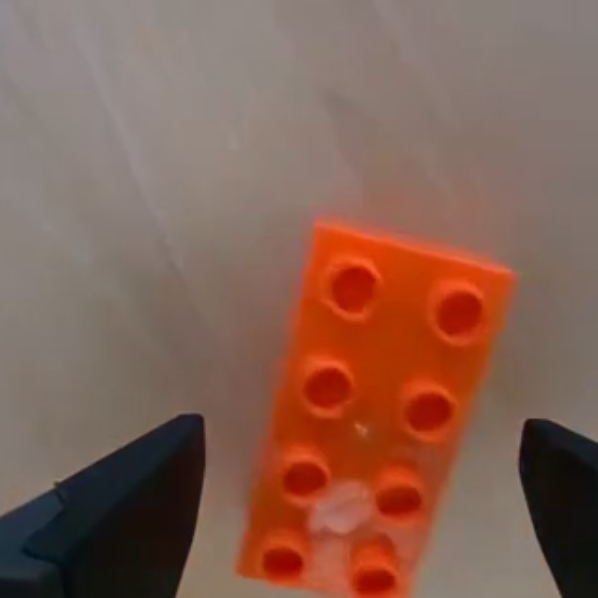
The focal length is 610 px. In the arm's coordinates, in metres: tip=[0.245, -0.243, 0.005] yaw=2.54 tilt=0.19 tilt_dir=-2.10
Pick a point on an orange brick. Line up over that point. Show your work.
Orange brick: at (382, 410)
Going straight down, the gripper lands at: (364, 447)
Offset right in the image ≈ 0.003 m
Offset up in the image ≈ 0.007 m
Image right, in the arm's axes = (cos(yaw), sin(yaw)) = (cos(2.54), sin(2.54)) = (-0.824, 0.566)
Image up, in the arm's axes = (-sin(yaw), cos(yaw)) = (-0.566, -0.824)
Move = offset right × image right + offset up × image up = 0.003 × (-0.824, 0.566) + 0.007 × (-0.566, -0.824) = (-0.006, -0.004) m
Target = tip + move = (0.245, -0.243) + (-0.006, -0.004) = (0.239, -0.247) m
Distance to move = √((-0.006)² + (-0.004)²) = 0.007 m
Lined up already (within 0.02 m)? 0.007 < 0.02, so yes
